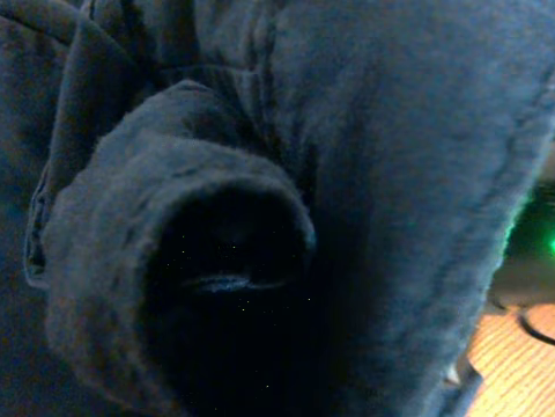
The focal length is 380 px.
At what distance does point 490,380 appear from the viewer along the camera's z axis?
0.23m

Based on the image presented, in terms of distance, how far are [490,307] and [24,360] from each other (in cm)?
19.3

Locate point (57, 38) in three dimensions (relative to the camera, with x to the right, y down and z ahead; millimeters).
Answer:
(-116, -90, 209)

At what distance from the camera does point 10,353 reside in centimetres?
17.2

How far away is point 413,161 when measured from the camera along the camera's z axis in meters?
0.06

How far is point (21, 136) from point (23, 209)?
0.04 meters

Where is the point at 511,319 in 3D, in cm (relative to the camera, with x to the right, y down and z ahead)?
(16.4, 7.8, 24.7)

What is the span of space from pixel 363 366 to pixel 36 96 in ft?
0.71

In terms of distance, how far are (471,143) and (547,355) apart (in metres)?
0.27

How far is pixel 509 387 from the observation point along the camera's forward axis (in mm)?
232

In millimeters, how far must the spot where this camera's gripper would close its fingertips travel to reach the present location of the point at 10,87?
205

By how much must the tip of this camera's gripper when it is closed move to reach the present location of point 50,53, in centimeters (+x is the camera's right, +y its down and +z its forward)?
(-12.8, -11.6, 11.4)

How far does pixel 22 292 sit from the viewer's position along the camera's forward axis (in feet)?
0.59

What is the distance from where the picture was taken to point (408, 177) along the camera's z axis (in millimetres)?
62

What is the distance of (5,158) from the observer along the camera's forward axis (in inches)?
7.70

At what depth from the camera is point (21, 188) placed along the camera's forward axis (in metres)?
0.19

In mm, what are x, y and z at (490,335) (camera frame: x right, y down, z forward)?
(144, 86, 240)

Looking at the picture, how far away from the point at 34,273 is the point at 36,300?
0.01m

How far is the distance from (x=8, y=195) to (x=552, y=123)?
0.22 m

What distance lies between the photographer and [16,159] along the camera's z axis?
7.74 inches
